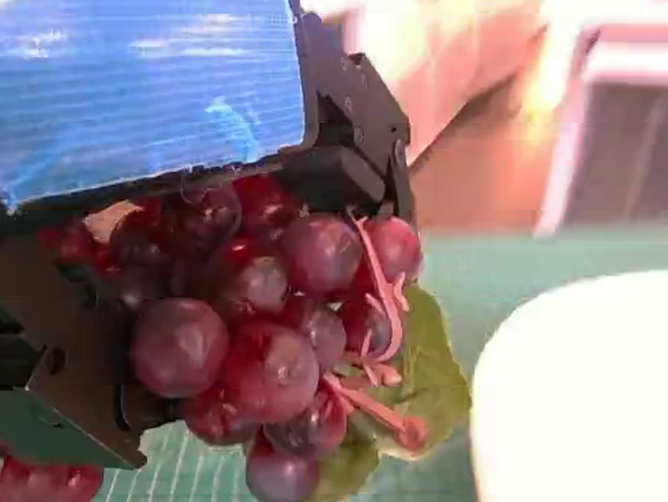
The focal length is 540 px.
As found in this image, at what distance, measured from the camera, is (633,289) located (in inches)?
10.19

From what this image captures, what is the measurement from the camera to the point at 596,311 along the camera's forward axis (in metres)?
0.26

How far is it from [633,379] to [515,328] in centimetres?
7.7

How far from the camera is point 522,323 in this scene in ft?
0.78

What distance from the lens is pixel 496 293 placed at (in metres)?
0.34

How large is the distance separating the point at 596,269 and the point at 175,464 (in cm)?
28.5

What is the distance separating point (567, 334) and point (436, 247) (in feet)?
0.46

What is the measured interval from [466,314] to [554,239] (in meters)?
0.11

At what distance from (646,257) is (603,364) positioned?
0.14 meters

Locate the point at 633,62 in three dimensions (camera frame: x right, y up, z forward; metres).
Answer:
(0.591, 0.374, 1.095)

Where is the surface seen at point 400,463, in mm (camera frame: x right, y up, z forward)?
(30, -96, 242)

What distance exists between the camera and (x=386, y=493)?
0.751ft

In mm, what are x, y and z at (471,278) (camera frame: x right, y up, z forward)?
(88, -18, 354)

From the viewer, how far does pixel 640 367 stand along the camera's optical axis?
0.27 metres

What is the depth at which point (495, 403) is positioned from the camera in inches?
7.99

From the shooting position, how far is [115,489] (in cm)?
22.9

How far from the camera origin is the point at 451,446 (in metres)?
0.25
